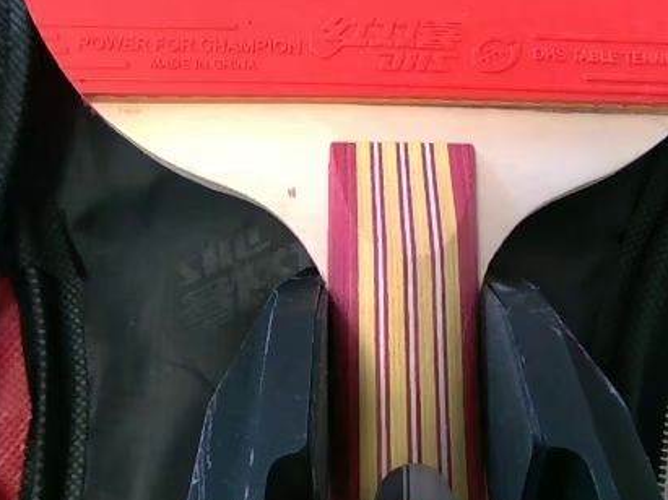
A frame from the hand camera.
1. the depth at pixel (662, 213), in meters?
0.127m
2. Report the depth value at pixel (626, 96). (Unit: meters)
0.115m
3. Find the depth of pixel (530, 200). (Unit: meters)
0.113m
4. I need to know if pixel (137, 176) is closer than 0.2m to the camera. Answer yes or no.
Yes
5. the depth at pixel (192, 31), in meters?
0.116m
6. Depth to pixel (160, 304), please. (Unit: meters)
0.135m
